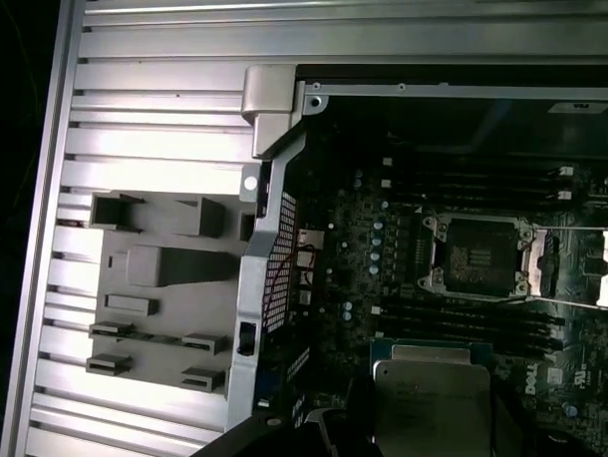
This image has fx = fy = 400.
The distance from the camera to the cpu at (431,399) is 12 cm.
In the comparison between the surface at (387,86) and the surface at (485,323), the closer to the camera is the surface at (387,86).
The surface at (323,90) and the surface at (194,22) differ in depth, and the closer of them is the surface at (323,90).
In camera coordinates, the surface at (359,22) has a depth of 39 cm.
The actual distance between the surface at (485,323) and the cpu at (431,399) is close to 24 cm.
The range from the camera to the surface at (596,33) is 35 cm.
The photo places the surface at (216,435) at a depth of 37 cm.
